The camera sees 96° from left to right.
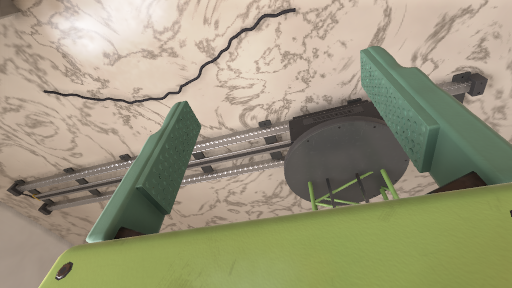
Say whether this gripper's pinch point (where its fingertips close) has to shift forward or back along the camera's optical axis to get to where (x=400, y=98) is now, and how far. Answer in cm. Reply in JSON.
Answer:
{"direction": "back", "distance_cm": 5.6}

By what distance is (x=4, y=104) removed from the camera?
112.2cm

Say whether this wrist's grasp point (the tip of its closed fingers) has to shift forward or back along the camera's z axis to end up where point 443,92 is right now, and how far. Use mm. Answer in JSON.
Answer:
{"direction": "back", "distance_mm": 63}

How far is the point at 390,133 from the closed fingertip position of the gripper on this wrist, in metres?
0.825

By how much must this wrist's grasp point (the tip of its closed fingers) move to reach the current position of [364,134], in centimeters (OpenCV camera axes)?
(37.9, -0.3, 68.7)

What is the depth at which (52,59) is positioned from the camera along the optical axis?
3.168 ft

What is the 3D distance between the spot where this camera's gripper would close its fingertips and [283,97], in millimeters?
919

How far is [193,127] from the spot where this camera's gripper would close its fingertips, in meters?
0.053

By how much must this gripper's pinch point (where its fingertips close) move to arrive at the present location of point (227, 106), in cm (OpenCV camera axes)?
(-14.2, -14.3, 93.7)

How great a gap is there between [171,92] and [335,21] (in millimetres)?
722

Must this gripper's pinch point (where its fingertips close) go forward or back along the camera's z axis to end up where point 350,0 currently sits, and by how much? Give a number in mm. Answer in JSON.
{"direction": "forward", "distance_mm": 646}

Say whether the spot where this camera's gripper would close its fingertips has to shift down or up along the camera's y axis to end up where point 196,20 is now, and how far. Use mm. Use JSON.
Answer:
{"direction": "up", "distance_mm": 420}

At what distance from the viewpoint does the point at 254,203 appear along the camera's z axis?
1.564 metres

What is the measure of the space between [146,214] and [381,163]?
985 millimetres

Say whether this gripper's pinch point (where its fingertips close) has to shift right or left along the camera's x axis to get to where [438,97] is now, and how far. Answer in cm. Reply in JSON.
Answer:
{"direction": "right", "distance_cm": 5.2}

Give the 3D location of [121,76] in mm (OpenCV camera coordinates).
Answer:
(-581, -292, 1003)

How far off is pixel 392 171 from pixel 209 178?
92.7 centimetres

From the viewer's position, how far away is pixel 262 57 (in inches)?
36.45

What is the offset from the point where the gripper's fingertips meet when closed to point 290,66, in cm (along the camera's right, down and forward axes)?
(13.1, -28.4, 80.2)

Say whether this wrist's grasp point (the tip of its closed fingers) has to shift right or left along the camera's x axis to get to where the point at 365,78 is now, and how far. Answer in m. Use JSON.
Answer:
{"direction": "right", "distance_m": 0.050}
